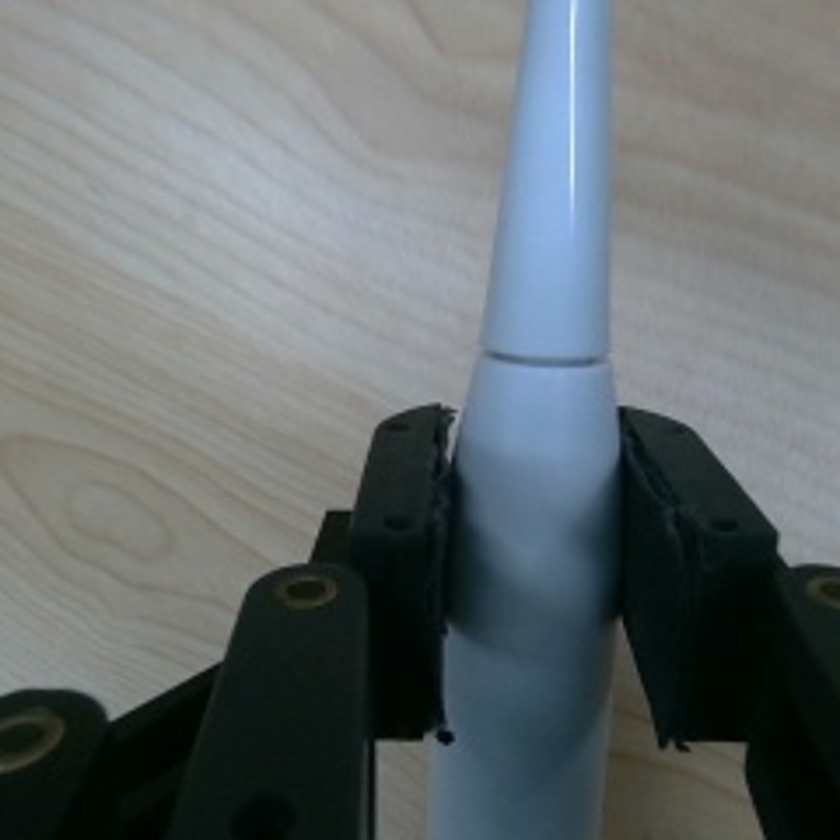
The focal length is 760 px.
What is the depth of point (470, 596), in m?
0.090
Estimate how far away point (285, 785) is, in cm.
4.9
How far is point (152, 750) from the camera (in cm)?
6.4
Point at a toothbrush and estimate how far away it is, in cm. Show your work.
Location: (530, 642)
Endpoints: (462, 415), (612, 426)
Size in pixels = √((612 - 462)² + (426 - 415)²) = 150 px
Actual size ≈ 1.8 cm
Depth = focal length · actual size / size in pixels = 760 · 1.8 / 150 = 9.1 cm
